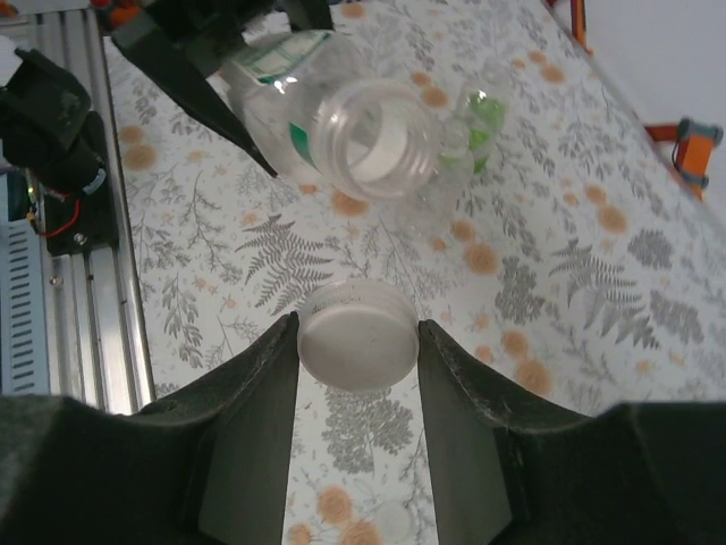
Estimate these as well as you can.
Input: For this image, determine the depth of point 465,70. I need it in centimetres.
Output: About 67.3cm.
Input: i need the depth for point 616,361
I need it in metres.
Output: About 0.490m.
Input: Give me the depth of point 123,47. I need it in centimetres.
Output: About 20.1cm.
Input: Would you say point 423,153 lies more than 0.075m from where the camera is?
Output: Yes.
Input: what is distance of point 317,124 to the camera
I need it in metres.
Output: About 0.158m.
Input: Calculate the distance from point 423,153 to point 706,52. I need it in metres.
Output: About 0.647m.
